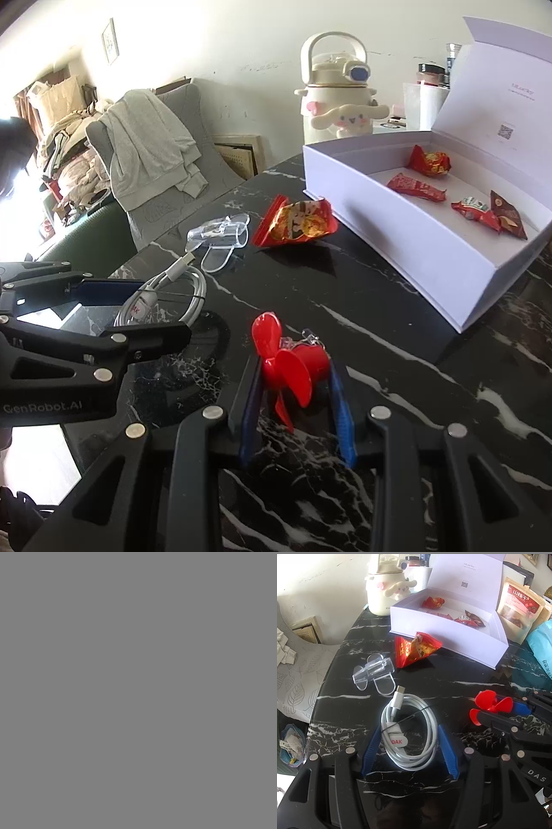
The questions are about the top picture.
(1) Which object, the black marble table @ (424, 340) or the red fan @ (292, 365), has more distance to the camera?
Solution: the black marble table
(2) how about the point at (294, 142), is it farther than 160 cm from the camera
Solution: no
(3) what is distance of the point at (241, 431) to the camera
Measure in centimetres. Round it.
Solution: approximately 7 cm
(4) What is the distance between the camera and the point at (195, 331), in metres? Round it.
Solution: approximately 0.18 m
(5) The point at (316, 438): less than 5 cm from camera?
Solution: no
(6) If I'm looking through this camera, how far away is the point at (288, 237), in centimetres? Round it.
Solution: approximately 21 cm
